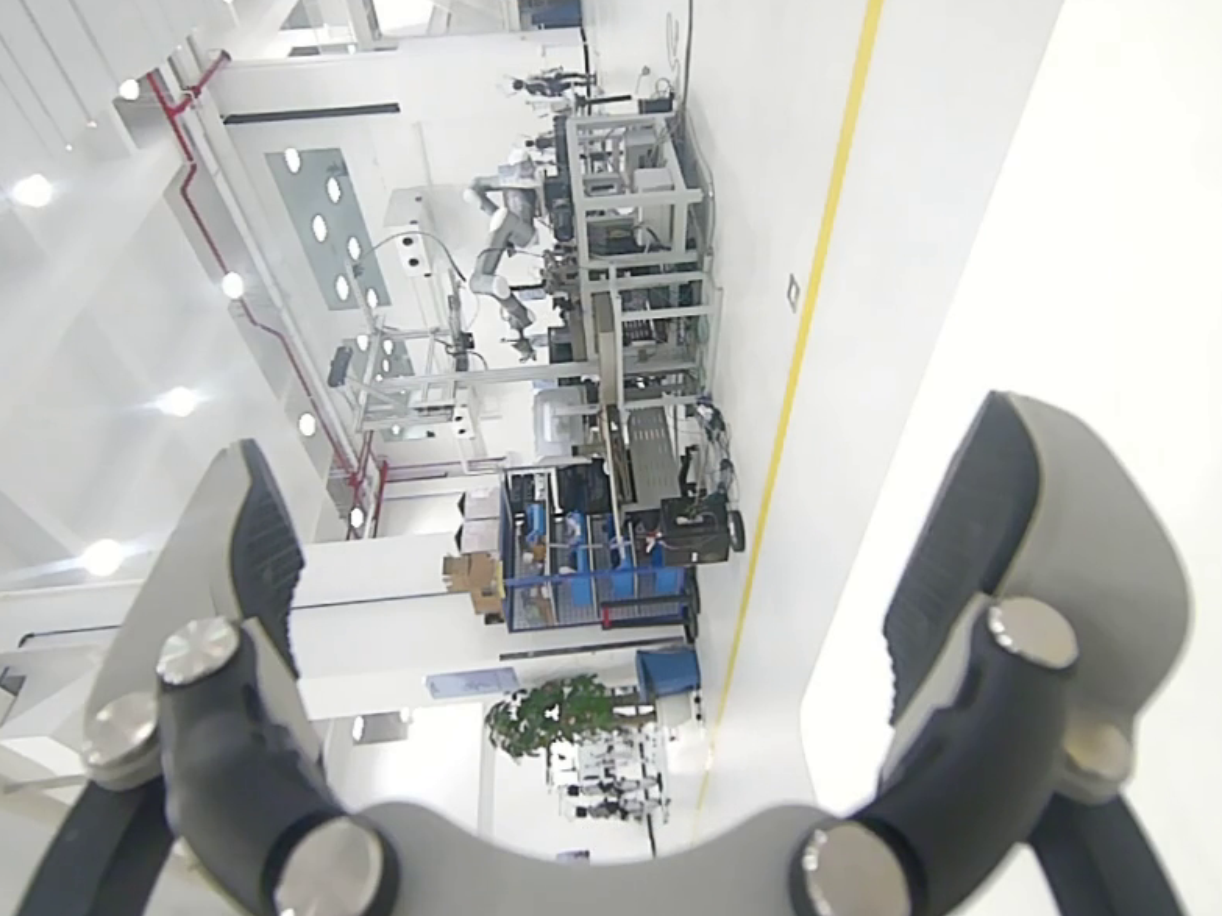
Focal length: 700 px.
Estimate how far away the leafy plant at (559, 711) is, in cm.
606.5
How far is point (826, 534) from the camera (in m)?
2.782
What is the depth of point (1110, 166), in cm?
29.3
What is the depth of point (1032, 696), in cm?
6.9
